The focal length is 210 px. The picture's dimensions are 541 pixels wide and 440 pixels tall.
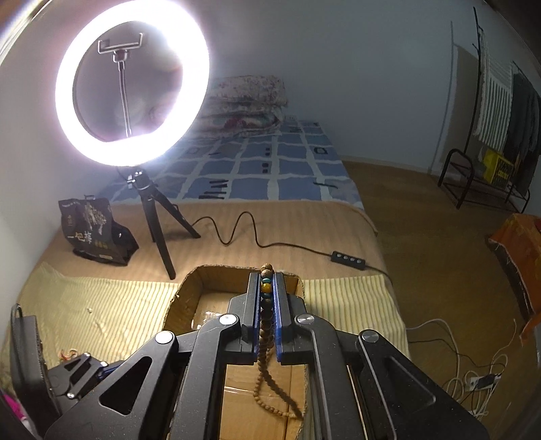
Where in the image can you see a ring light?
[132, 81]

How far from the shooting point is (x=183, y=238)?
444mm

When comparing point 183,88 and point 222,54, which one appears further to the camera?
point 222,54

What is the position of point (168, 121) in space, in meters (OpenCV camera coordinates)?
(-0.131, -0.140, 0.233)

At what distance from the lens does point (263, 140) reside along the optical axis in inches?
37.44

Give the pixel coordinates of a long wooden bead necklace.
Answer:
[265, 338]

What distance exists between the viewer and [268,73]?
3.740 feet

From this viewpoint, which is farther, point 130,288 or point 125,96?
point 130,288

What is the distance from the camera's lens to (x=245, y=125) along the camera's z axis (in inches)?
38.04

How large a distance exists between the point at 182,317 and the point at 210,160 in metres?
0.671

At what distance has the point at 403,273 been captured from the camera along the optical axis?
72.1cm

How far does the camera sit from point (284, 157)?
0.792m

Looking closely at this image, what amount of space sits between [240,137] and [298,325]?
3.455 ft

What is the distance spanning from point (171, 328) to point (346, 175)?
0.675 metres

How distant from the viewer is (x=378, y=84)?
1089 millimetres

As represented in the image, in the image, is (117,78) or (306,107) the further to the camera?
(306,107)

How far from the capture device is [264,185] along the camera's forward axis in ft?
2.042

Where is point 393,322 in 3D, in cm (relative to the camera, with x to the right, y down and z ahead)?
(20.9, 15.9, 26.8)

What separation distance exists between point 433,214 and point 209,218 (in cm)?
130.8
